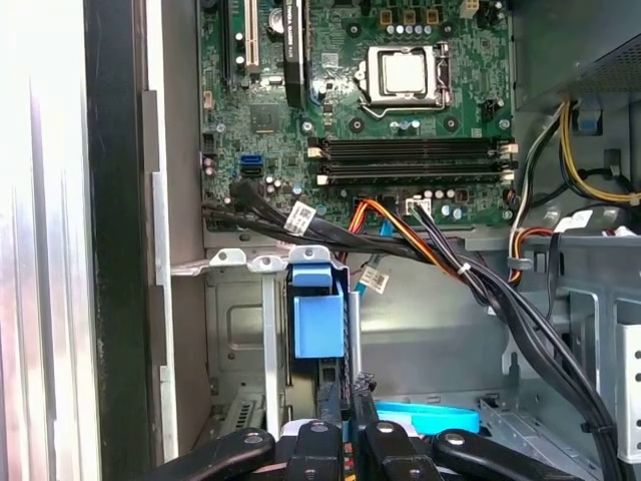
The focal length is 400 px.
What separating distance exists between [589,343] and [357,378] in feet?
0.745

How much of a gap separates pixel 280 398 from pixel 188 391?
10.1 cm

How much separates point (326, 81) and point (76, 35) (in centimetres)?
20.5

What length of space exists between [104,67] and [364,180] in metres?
0.185

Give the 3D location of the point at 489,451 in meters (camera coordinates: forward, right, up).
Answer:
(0.102, 0.044, -0.053)

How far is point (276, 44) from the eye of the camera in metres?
0.306

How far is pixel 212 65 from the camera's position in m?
0.304

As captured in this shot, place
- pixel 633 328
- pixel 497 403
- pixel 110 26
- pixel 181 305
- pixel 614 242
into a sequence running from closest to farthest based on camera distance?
pixel 110 26 < pixel 633 328 < pixel 614 242 < pixel 181 305 < pixel 497 403

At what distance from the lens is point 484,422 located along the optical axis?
29.9 centimetres

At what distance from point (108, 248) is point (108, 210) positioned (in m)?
0.014

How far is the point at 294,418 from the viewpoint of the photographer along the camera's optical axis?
0.173m

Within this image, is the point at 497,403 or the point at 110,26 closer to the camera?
the point at 110,26

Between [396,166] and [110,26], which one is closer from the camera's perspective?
[110,26]

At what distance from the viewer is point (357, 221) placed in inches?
10.59

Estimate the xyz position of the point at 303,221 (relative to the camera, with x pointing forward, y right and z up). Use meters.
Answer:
(0.238, -0.010, 0.014)

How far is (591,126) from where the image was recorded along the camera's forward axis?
0.330 m

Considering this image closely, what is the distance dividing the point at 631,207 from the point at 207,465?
1.057 feet

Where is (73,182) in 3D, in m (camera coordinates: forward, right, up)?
(0.317, -0.199, 0.050)

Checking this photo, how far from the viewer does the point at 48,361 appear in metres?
0.317

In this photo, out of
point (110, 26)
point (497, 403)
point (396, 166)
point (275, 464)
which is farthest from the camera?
point (497, 403)

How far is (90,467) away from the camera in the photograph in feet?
1.040

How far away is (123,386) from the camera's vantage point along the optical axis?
148 mm
